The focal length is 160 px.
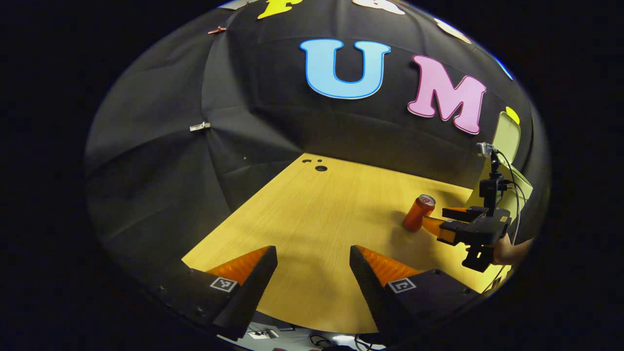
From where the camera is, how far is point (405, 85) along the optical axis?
0.387 metres

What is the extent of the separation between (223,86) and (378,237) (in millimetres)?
878

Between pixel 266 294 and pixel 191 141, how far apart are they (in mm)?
678

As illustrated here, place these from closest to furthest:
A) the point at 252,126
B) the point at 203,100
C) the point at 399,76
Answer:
the point at 399,76 → the point at 203,100 → the point at 252,126

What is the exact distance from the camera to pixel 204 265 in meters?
0.232

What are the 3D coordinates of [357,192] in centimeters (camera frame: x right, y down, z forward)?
(16.0, 4.6, 53.4)

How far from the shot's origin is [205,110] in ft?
1.640

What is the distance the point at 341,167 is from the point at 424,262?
0.555 meters

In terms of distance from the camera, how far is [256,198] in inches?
18.63

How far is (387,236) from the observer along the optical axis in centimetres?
35.7

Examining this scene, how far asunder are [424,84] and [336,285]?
73.2cm

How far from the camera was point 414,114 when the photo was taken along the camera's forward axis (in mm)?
447

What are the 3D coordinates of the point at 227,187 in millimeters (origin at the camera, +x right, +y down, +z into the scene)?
(-442, 42, 735)

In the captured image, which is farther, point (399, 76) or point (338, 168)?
point (338, 168)

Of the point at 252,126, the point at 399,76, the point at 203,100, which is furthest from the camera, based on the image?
the point at 252,126

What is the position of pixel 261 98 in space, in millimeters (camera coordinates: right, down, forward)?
(-235, -432, 604)

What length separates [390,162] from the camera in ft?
2.083

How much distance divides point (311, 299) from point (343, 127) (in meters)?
0.649

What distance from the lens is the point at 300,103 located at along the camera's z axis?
0.579 metres

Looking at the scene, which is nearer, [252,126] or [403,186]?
[403,186]

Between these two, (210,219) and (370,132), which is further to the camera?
(210,219)

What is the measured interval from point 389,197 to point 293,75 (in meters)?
0.653

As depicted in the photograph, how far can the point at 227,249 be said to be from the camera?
11.37 inches
